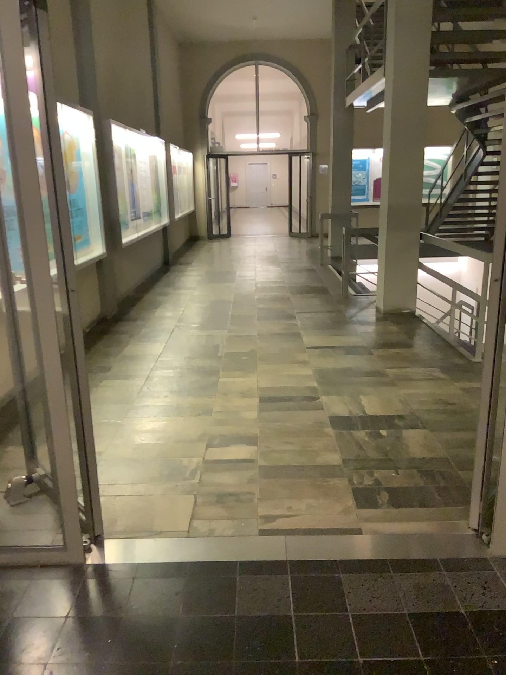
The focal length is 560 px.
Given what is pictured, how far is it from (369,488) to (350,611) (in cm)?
85

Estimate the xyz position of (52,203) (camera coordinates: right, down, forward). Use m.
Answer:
(-0.72, -0.46, 2.03)

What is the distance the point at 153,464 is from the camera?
3.05m

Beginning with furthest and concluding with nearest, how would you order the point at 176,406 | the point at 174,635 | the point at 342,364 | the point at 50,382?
the point at 342,364 → the point at 176,406 → the point at 50,382 → the point at 174,635

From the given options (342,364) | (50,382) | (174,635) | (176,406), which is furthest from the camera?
(342,364)

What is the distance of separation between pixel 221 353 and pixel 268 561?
9.26ft

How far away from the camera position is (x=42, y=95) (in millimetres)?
1937

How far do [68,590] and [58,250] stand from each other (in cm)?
128

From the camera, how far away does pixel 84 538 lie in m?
2.34

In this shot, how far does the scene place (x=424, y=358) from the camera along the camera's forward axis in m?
4.72

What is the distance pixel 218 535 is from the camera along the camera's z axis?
95.2 inches

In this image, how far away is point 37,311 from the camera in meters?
2.06

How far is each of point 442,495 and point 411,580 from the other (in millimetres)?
628

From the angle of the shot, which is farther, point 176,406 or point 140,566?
point 176,406

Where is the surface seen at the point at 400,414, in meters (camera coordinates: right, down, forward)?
(0.96, 0.54, 3.63)

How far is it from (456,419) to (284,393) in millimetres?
1171

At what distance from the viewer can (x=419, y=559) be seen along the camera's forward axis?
2.24 meters

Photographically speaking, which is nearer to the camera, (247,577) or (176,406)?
(247,577)

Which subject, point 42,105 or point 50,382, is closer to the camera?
point 42,105

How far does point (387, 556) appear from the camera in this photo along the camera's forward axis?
2.26 m

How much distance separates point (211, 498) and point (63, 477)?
0.81 metres

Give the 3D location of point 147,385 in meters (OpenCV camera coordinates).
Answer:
(-0.79, 0.42, 4.25)

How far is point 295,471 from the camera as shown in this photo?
2.94 m
